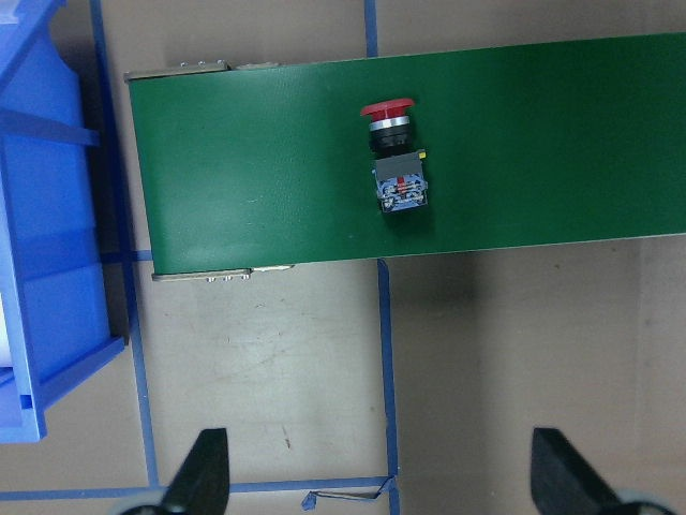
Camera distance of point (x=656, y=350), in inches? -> About 18.4 inches.
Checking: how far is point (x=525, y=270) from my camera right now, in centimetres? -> About 45.8 centimetres.
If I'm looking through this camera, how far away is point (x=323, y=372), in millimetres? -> About 476 millimetres.
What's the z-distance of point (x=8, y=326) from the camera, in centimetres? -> About 33.3 centimetres.
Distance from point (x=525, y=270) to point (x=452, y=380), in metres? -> About 0.124 metres.
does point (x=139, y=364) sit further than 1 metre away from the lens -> No.
